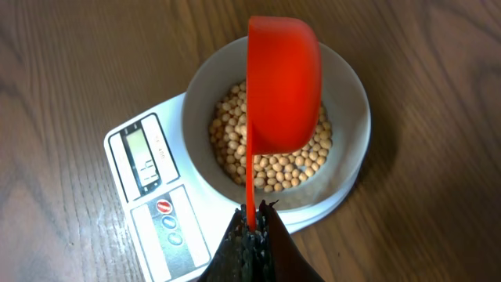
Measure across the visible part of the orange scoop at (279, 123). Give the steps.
True size ≈ 2.8 cm
Edge pixels: (248, 123), (316, 123)
Apparent size = 316 - 248 = 68 px
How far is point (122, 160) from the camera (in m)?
0.234
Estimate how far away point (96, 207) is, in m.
0.242
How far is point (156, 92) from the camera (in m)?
0.265
